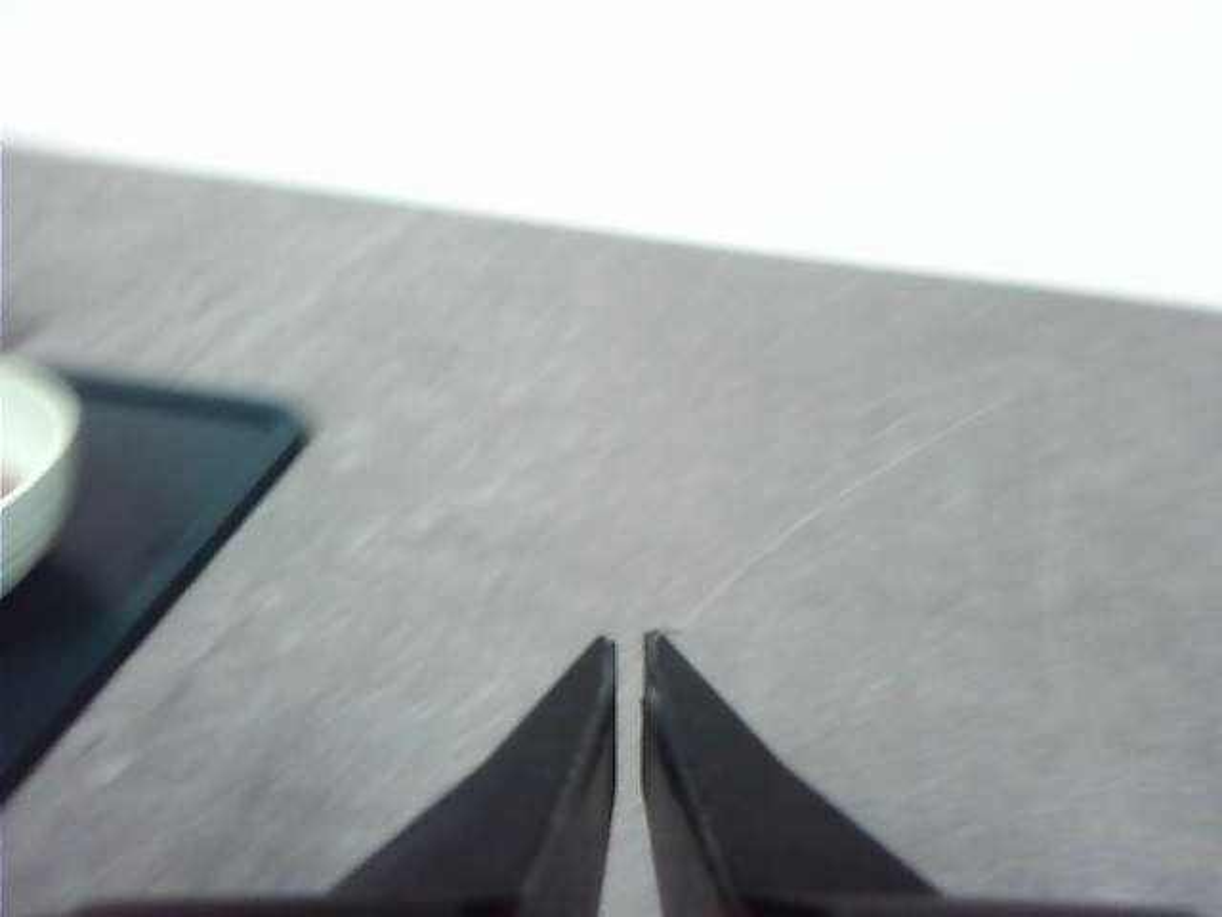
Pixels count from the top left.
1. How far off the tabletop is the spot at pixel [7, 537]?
51 mm
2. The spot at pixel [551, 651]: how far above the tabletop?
0 mm
